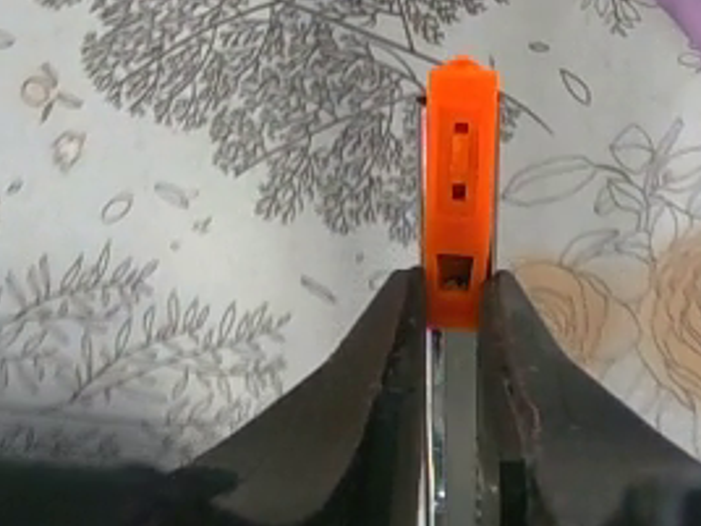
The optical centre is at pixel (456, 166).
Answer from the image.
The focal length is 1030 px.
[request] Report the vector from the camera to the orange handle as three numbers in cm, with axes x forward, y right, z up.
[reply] (13.5, 0.1, 0.9)
